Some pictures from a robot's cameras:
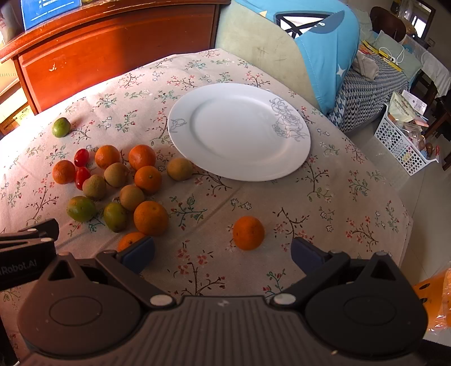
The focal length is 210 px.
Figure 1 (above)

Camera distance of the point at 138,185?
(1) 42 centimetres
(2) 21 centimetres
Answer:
2
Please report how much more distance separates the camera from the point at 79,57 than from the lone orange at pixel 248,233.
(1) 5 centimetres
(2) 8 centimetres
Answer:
2
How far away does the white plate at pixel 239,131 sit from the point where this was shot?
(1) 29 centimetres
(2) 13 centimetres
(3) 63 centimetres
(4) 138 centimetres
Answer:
1
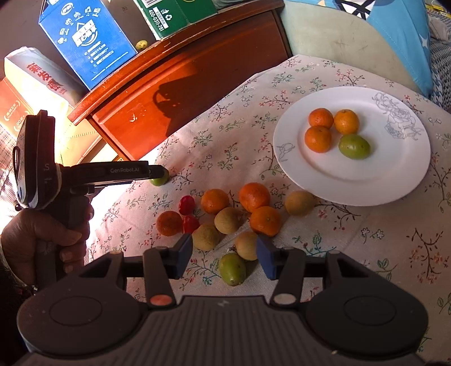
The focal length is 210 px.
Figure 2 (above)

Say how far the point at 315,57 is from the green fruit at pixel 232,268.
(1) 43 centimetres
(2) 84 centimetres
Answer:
1
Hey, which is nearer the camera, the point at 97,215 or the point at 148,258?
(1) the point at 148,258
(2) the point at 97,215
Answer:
1
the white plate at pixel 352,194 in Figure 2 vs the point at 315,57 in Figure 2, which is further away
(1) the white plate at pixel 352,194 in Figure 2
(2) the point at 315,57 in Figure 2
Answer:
2
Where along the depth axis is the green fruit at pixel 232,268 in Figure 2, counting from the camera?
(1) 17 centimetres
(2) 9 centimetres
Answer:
1
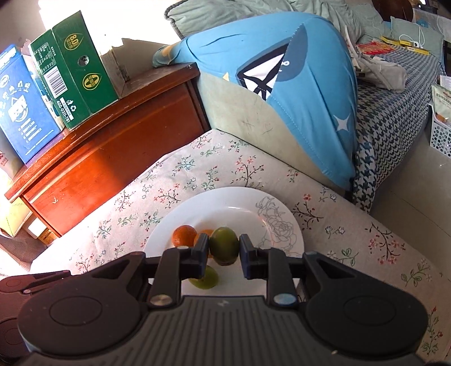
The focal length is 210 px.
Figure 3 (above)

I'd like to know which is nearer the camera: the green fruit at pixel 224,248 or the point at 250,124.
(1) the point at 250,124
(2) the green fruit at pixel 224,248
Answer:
2
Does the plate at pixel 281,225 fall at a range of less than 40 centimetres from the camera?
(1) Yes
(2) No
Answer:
1
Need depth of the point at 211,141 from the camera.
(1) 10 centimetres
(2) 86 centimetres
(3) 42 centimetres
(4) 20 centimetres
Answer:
3
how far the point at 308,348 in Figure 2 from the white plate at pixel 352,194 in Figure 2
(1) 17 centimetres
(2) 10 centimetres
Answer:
1
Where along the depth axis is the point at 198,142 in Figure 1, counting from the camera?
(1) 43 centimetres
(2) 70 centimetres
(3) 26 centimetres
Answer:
3
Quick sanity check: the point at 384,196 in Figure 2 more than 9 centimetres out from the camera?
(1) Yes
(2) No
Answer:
1
